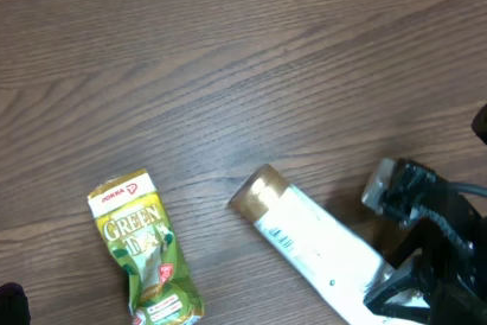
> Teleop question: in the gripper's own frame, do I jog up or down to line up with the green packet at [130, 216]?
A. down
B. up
A. down
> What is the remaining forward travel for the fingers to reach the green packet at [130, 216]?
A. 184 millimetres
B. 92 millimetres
A. 184 millimetres
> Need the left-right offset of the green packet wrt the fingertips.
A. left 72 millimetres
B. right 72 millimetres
A. left 72 millimetres
